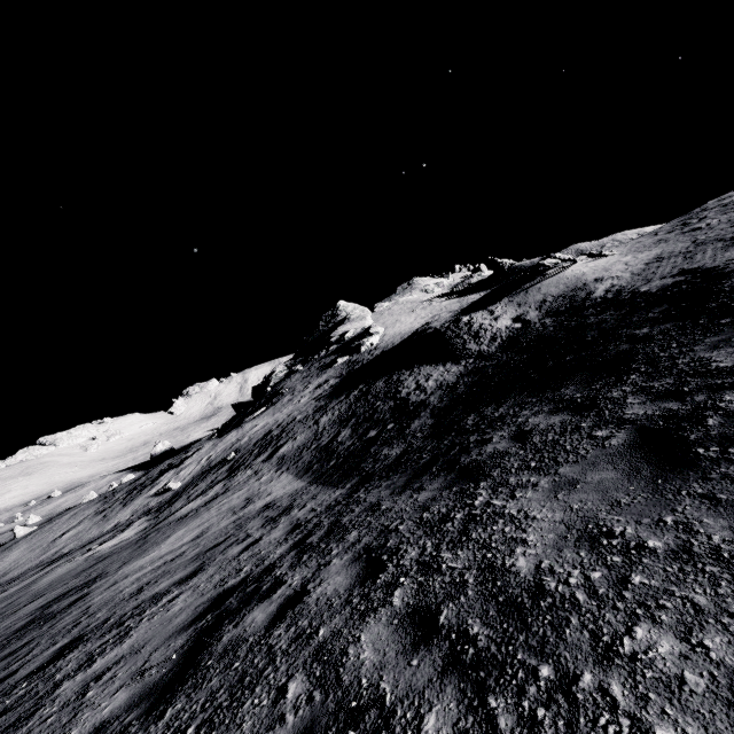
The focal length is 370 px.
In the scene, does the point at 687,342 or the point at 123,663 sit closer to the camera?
the point at 123,663

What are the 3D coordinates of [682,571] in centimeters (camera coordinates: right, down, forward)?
(175, 113, 203)

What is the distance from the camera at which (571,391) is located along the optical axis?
23.1 feet

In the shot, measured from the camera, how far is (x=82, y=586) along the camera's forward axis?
35.3 ft

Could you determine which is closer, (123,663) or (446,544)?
(446,544)

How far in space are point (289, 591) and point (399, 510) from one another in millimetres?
1825

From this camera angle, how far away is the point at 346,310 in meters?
77.2

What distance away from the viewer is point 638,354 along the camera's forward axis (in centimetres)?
693

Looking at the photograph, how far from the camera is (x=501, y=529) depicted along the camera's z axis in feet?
11.2

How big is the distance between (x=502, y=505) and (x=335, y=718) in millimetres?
2446

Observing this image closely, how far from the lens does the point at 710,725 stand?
134 centimetres

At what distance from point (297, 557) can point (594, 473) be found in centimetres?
427

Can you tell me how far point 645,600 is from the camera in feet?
6.45

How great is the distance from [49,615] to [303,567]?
345 inches

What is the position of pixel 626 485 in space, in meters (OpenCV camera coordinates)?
(2.21, 1.01, 3.12)

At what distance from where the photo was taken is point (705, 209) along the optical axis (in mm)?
26734

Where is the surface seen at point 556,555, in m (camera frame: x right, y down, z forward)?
(1.38, 1.37, 2.67)

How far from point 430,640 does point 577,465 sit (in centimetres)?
251

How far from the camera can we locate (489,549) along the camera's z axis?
317 cm

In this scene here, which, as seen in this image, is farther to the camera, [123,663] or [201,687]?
[123,663]

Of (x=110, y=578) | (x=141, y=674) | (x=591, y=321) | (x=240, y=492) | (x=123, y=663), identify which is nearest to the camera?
(x=141, y=674)

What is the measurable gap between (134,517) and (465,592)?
88.2ft

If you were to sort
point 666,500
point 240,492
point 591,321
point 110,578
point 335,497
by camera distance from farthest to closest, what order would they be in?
point 240,492 > point 591,321 > point 110,578 > point 335,497 > point 666,500
